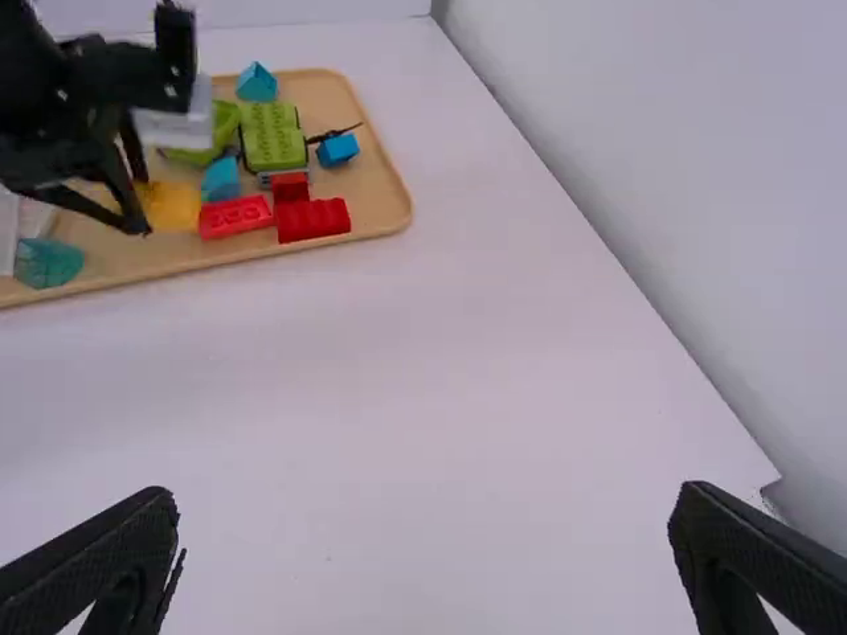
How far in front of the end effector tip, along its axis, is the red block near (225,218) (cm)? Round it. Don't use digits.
thirty-seven centimetres
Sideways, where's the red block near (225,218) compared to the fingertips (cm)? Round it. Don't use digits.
seventeen centimetres left
